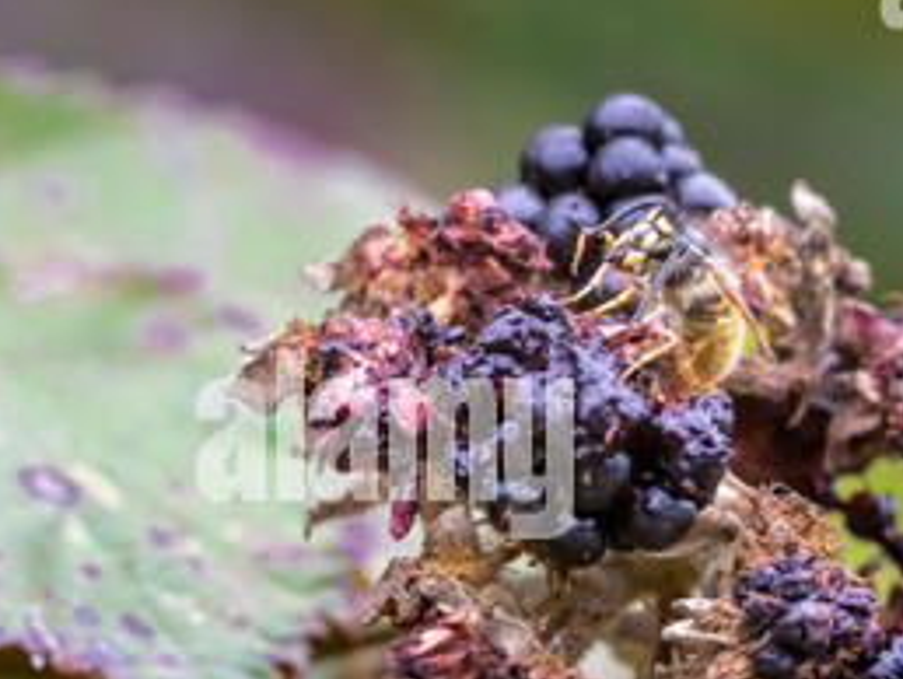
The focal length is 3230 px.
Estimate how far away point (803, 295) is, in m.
0.23
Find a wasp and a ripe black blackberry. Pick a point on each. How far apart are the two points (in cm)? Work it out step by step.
Wasp: pixel (666, 292), depth: about 22.5 cm
Ripe black blackberry: pixel (610, 439), depth: about 21.1 cm
Gap across the image: about 1.2 cm
Depth gap = 22.5 - 21.1 = 1.4 cm
Distance = sqrt(gap across the image^2 + depth gap^2) = sqrt(1.2^2 + 1.4^2) = 1.8 cm
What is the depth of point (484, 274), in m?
0.22
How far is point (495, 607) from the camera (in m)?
0.22
